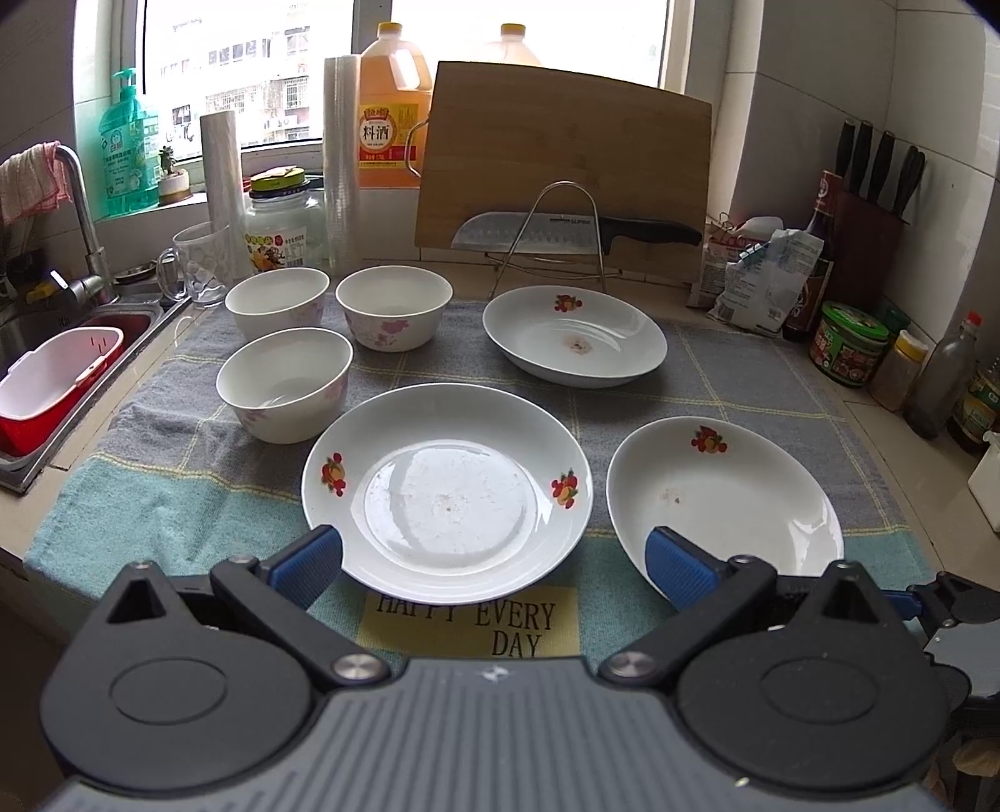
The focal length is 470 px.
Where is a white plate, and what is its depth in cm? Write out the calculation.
Location: (435, 480)
Edge pixels: (302, 493), (592, 493)
Size in pixels = 592 - 302 = 290 px
True size ≈ 17.3 cm
Depth = focal length × true size / size in pixels = 470 × 17.3 / 290 = 28.0 cm
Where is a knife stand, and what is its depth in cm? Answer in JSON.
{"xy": [543, 272], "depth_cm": 60.4}
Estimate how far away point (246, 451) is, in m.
0.31
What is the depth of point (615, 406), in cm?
39.6
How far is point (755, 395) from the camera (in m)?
0.43
